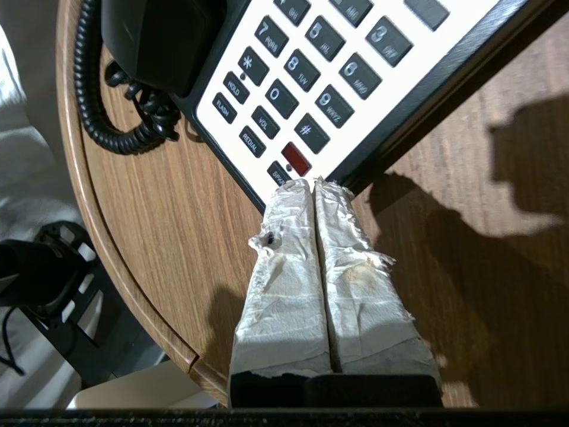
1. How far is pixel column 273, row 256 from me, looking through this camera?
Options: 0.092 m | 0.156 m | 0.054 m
0.092 m
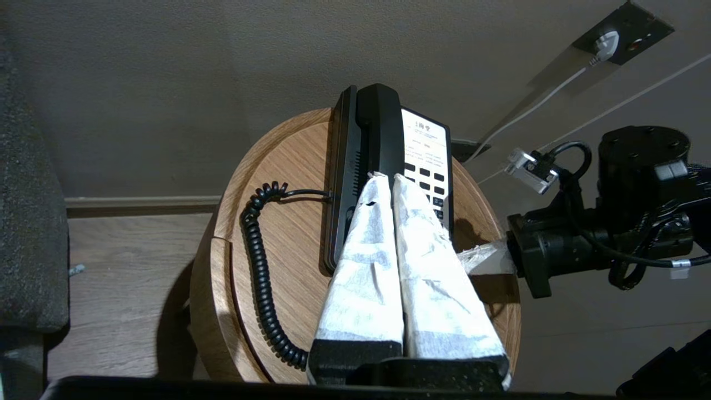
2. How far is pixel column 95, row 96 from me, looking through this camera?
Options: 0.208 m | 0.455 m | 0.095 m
0.455 m
